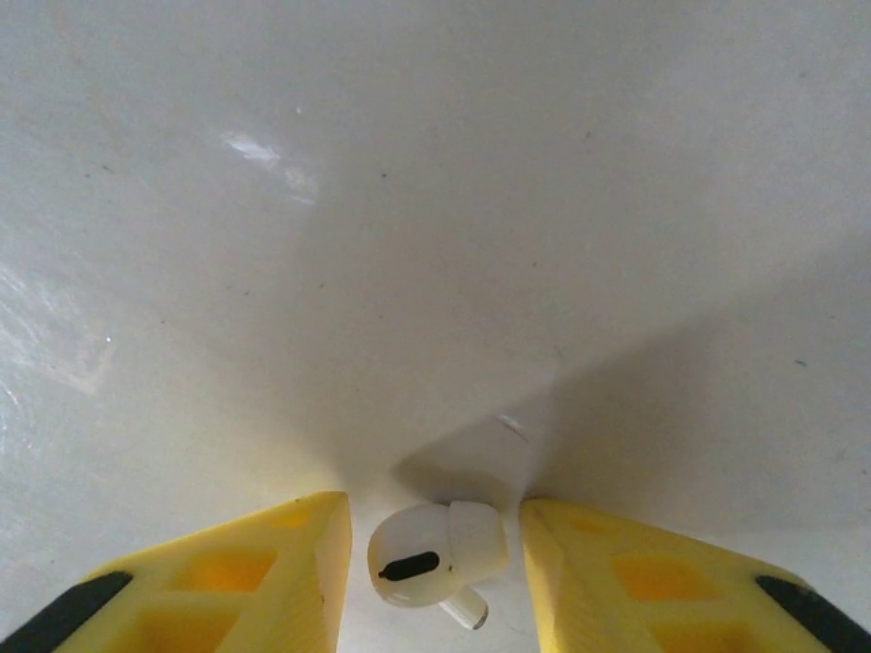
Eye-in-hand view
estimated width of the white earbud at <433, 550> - 2.1 cm
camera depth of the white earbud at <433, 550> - 8.0 cm
